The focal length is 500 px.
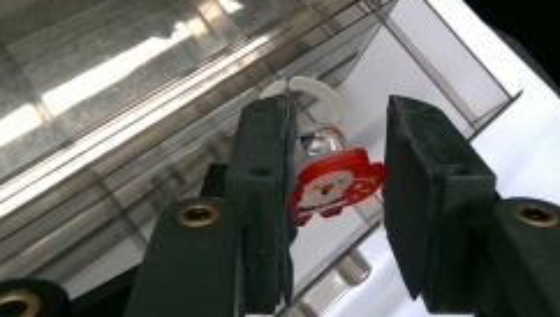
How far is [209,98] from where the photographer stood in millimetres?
175

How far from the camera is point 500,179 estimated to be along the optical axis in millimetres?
300

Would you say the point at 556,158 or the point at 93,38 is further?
the point at 556,158

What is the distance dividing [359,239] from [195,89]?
74 mm

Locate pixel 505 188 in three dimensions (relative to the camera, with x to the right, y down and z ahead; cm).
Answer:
(13.7, 1.8, 29.9)

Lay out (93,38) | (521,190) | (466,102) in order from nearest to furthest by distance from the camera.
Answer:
(93,38) → (466,102) → (521,190)

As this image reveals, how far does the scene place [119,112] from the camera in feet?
0.550

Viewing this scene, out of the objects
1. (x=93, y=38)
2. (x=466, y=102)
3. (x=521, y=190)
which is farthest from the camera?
(x=521, y=190)

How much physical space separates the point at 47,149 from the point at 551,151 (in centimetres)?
29.6

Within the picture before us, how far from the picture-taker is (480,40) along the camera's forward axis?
0.338 metres

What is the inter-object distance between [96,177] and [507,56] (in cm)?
29.1

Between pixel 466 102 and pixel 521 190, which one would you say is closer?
pixel 466 102

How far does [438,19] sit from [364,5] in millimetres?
33

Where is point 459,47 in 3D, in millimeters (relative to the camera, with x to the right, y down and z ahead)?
(76, -47, 208)

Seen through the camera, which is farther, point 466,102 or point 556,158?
point 556,158

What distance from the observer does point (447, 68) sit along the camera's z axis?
0.217 meters

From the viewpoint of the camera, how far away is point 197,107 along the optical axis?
0.572ft

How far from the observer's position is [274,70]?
0.193 metres

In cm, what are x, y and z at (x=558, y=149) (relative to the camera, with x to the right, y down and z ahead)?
(18.4, -0.6, 32.1)

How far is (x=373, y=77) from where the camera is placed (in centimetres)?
30.5

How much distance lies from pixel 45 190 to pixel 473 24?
0.976 ft

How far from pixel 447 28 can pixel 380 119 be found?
0.096m

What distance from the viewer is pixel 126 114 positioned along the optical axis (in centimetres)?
16.7
